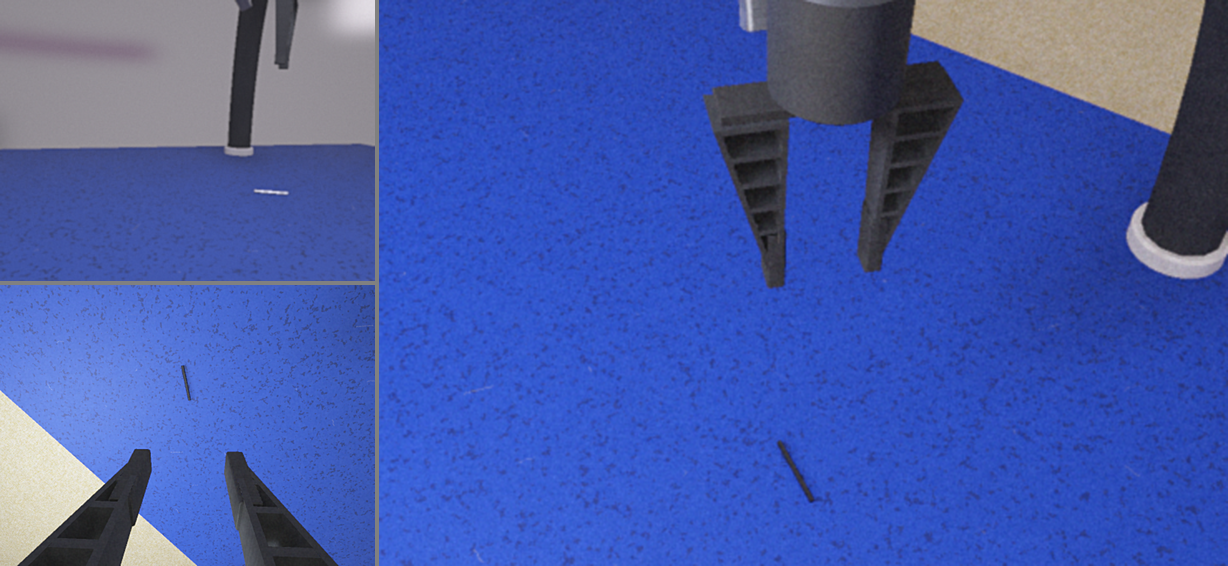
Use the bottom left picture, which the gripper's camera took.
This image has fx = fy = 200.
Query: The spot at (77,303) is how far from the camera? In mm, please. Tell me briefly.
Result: In camera coordinates, the spot at (77,303) has a depth of 296 millimetres.
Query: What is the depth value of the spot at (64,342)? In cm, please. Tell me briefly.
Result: In camera coordinates, the spot at (64,342) has a depth of 32 centimetres.
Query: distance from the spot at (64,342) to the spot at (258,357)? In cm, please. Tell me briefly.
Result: The distance from the spot at (64,342) to the spot at (258,357) is 30 centimetres.
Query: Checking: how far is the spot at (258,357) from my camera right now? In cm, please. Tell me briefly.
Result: Along the camera's viewing axis, the spot at (258,357) is 31 centimetres out.
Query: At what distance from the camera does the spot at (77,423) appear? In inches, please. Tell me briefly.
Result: From the lens, the spot at (77,423) is about 15 inches away.
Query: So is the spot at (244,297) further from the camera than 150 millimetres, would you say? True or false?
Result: True
